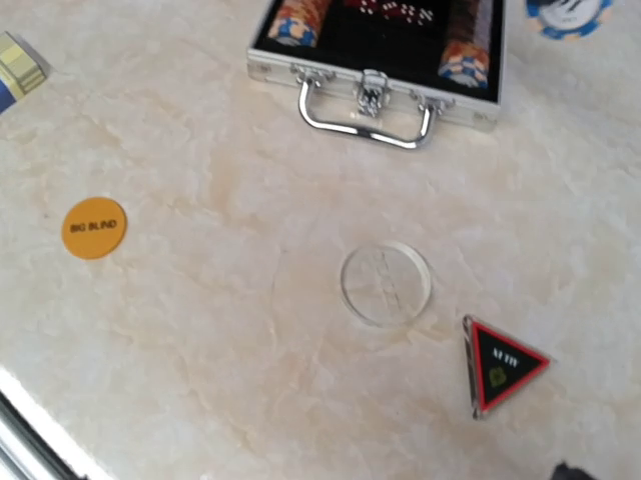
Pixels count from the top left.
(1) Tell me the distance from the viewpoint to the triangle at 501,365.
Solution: Around 315 mm
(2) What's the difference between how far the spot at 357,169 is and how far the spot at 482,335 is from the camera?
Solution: Around 58 mm
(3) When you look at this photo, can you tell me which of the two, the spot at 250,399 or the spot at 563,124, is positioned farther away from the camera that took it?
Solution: The spot at 563,124
